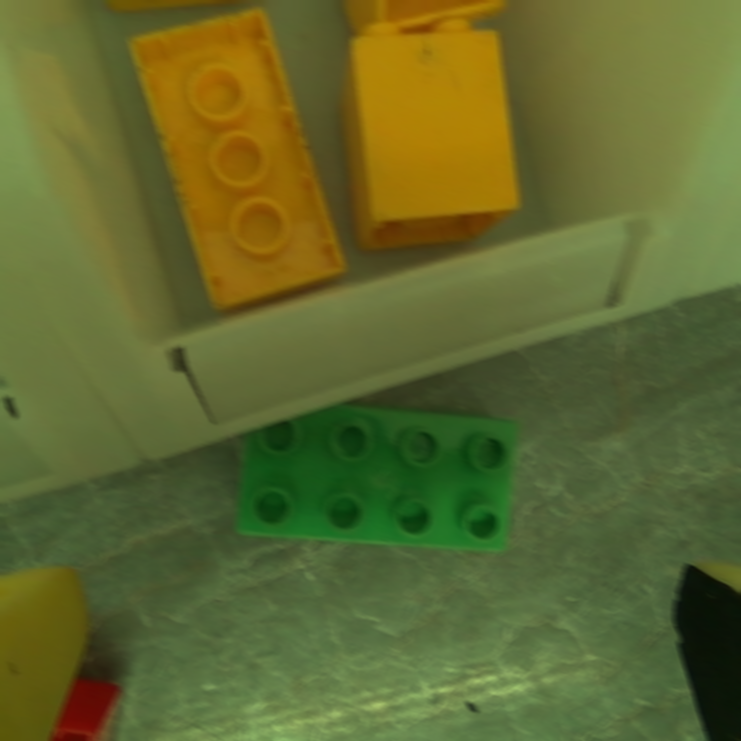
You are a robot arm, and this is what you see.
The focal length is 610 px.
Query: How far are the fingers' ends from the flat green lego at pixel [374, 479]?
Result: The distance separating the flat green lego at pixel [374, 479] from the fingertips is 5 centimetres.
